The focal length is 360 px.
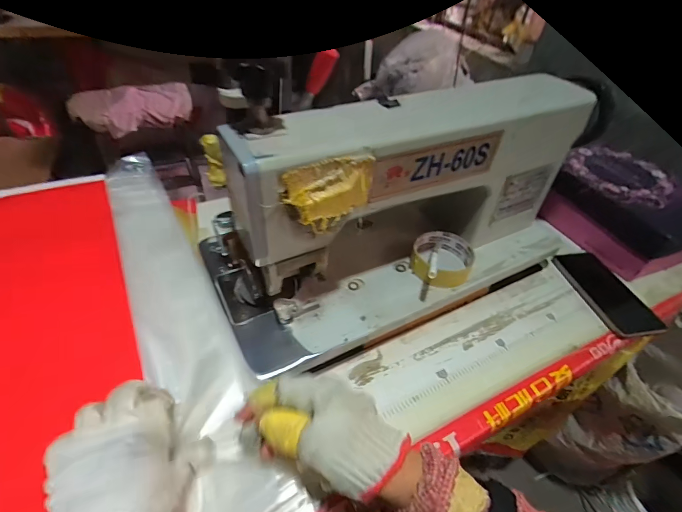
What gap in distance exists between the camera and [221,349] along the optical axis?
38.8 centimetres

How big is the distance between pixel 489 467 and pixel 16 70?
2229 mm

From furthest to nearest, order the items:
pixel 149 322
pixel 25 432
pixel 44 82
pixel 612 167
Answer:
pixel 44 82 → pixel 612 167 → pixel 149 322 → pixel 25 432

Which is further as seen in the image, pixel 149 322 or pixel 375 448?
pixel 149 322

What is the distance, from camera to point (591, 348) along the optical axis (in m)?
0.469

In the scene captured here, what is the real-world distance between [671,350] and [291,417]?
85.9 cm

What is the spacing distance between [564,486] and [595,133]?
1.020m

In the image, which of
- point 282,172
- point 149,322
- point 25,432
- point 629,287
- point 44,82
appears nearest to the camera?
point 282,172

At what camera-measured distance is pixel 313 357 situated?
38.5cm

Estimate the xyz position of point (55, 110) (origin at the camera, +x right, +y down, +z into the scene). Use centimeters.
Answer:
(-122.8, -62.8, 153.2)

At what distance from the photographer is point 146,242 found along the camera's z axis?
1.597ft

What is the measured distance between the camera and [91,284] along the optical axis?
425 mm

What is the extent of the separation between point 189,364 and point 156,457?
4.76 inches

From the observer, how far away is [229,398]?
34.9 cm

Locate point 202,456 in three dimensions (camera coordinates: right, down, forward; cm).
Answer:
(-12.1, 17.4, 31.0)

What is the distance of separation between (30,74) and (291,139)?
1783 mm

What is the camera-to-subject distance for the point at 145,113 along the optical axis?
1.387 meters

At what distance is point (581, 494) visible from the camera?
40.15 inches

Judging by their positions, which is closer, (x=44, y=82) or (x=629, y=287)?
(x=629, y=287)

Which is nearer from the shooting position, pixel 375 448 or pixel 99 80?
pixel 375 448

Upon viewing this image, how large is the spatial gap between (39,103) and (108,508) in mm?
1886

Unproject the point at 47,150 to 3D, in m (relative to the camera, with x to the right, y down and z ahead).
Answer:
(-1.260, -0.453, 1.525)

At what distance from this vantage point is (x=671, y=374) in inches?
30.06
